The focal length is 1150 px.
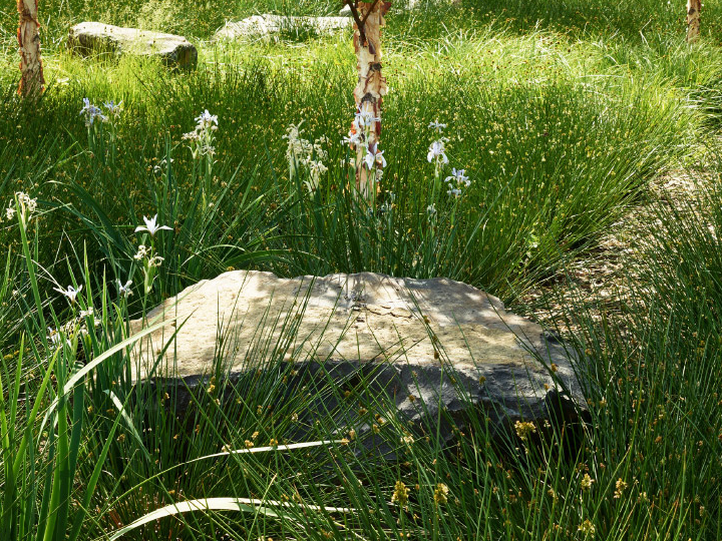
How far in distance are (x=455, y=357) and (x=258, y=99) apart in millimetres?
3843

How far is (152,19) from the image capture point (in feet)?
37.8

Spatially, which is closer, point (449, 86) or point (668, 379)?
point (668, 379)

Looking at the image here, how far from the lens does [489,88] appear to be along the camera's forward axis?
7.25 m

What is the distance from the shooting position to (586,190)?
5099mm

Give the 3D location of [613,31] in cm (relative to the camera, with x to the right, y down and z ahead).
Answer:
(247, -235, 1102)

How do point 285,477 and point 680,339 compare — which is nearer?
point 285,477

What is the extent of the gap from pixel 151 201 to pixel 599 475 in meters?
2.42

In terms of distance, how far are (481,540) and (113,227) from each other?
230cm

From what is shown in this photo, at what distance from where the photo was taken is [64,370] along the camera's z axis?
2.25m

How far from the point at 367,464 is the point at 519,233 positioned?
2.04m

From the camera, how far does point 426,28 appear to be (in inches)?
411

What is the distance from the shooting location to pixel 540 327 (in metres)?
3.38

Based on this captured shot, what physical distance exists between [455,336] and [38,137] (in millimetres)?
2890

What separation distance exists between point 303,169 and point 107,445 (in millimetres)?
2190

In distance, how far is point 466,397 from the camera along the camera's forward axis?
2.39 meters

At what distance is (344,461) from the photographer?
2.42 meters

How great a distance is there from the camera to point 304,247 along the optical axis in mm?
3879

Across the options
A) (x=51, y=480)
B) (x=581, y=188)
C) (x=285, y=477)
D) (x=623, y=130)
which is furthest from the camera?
(x=623, y=130)

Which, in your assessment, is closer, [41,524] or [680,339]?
[41,524]

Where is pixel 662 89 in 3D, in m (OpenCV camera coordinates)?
(2.06, -1.24, 7.68)

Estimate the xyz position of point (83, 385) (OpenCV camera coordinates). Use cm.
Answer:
(-56, 23, 242)

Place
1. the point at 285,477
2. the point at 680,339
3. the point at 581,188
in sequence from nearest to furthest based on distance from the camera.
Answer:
the point at 285,477 → the point at 680,339 → the point at 581,188
